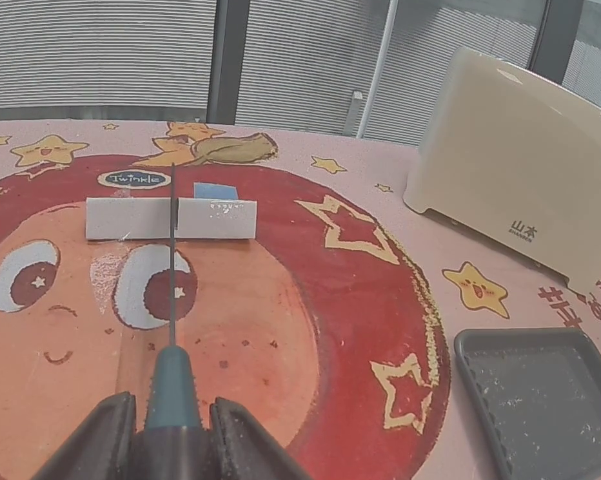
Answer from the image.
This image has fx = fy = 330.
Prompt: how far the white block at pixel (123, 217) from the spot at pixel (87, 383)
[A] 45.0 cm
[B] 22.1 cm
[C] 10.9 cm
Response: [C] 10.9 cm

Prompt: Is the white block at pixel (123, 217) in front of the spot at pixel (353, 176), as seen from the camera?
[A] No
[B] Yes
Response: [B] Yes

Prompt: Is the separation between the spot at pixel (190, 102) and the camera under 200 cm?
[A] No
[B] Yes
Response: [B] Yes

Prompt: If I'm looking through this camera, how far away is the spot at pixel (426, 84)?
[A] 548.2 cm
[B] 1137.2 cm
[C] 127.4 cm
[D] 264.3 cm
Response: [C] 127.4 cm

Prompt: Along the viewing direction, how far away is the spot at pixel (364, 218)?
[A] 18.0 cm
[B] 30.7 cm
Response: [B] 30.7 cm

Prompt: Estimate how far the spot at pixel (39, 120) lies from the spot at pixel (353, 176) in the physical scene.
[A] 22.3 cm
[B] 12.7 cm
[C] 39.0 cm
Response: [C] 39.0 cm

